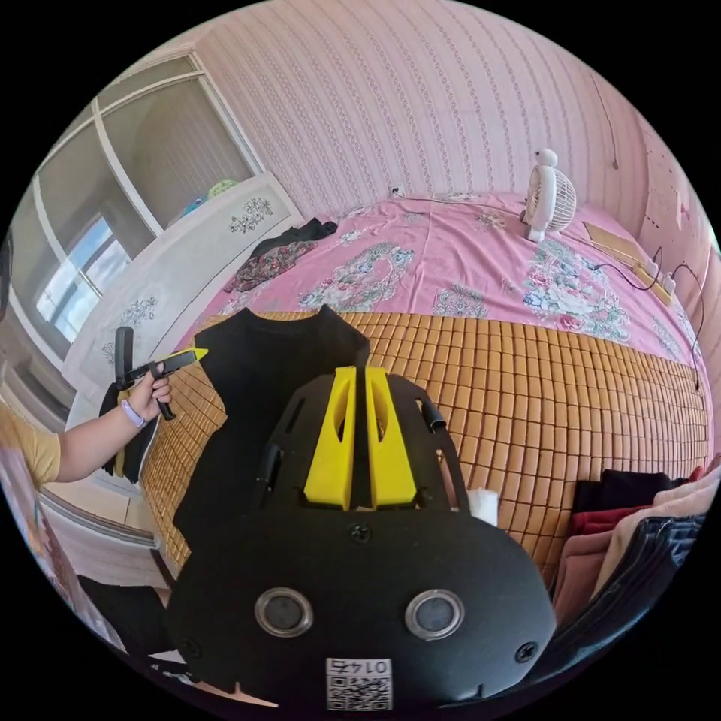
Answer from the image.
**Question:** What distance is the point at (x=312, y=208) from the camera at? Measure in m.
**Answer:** 1.343 m

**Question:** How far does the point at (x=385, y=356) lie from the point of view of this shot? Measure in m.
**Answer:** 0.397 m

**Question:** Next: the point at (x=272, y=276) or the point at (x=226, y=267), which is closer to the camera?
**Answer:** the point at (x=272, y=276)

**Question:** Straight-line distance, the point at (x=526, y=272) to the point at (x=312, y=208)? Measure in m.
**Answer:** 1.572 m

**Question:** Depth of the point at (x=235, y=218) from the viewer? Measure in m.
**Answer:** 1.014 m

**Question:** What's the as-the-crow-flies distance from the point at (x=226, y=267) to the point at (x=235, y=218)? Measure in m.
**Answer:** 0.346 m

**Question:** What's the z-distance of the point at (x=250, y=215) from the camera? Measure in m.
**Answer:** 1.087 m

